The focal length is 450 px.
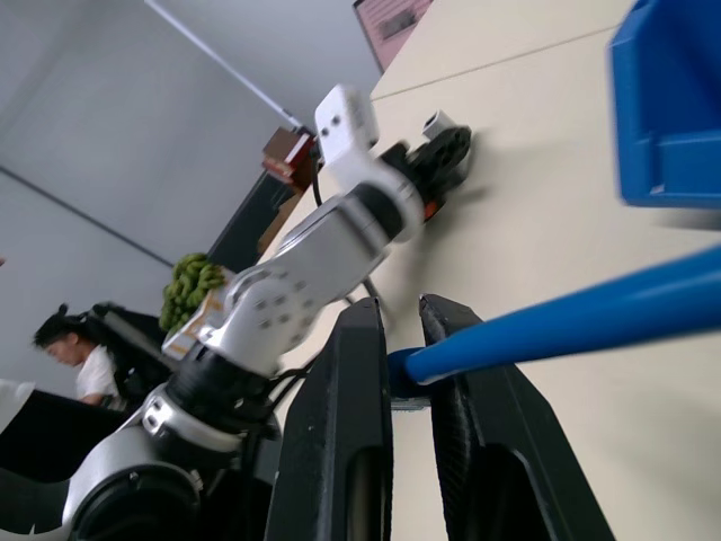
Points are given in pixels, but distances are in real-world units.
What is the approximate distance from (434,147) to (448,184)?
32 millimetres

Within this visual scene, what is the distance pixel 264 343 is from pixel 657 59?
0.745 ft

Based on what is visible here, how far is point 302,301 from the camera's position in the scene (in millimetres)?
271

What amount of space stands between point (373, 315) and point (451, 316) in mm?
15

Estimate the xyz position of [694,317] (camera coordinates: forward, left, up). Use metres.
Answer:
(0.035, -0.027, -0.004)

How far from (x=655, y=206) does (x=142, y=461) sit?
0.285 m

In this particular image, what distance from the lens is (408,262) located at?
1.159 feet

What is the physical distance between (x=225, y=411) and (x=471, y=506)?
23.6cm

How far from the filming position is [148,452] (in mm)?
263

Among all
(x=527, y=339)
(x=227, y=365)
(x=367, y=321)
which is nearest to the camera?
(x=527, y=339)

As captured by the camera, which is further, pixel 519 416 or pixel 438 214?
pixel 438 214

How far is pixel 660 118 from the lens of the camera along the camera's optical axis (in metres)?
0.155

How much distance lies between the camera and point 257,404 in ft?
0.927

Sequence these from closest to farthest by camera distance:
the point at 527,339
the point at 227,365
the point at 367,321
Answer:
the point at 527,339 → the point at 367,321 → the point at 227,365

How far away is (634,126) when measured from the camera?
155 millimetres

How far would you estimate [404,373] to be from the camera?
0.080 meters

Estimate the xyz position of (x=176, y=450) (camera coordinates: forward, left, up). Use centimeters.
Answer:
(26.5, 10.7, -10.9)

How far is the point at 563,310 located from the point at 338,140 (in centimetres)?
28.2

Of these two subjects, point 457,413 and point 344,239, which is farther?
point 344,239

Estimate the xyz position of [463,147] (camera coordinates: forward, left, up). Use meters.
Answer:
(0.335, -0.082, 0.093)

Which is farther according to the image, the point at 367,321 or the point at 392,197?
the point at 392,197

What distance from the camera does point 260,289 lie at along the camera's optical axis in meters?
0.260

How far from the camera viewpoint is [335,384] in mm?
66
